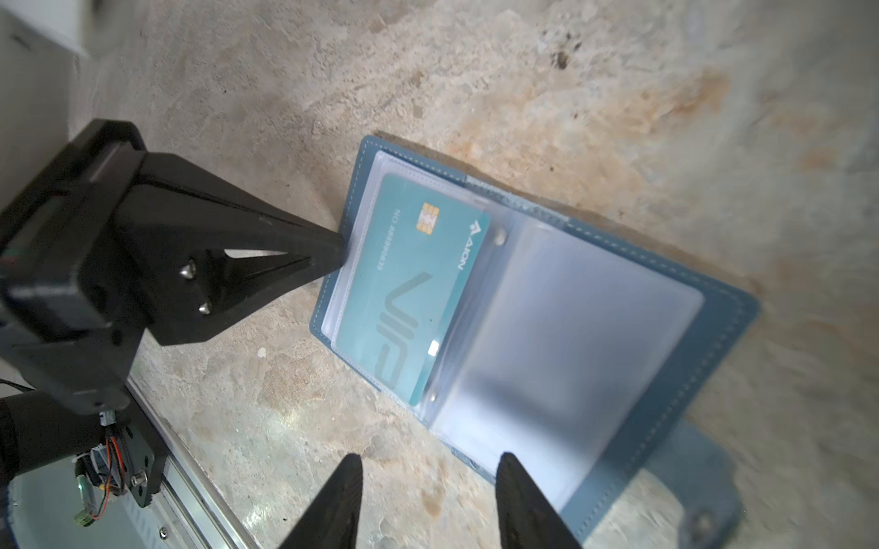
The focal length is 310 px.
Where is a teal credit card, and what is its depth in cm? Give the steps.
Pixel: (425, 231)
Edges: (368, 373), (439, 192)
Size in pixels = √((439 − 368)² + (373 − 192)²) = 194 px
Real size ≈ 8.6 cm
Depth = focal length × real size / size in pixels = 310 × 8.6 / 194 = 13.7 cm
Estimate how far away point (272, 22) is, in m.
0.178
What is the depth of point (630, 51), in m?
0.104
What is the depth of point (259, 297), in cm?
14.4
